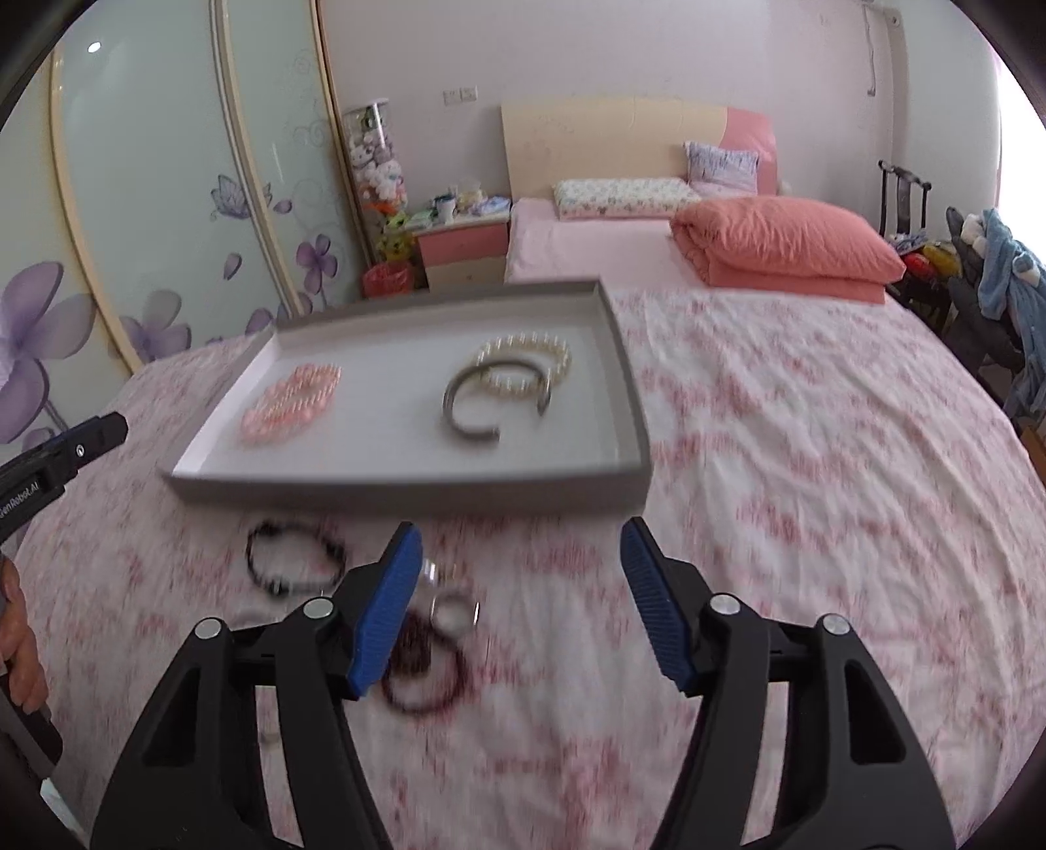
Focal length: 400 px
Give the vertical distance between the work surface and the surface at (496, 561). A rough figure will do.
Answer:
0 millimetres.
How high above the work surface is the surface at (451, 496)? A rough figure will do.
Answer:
23 millimetres.
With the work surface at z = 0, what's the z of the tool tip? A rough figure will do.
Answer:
51 millimetres.
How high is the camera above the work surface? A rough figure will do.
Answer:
166 millimetres.
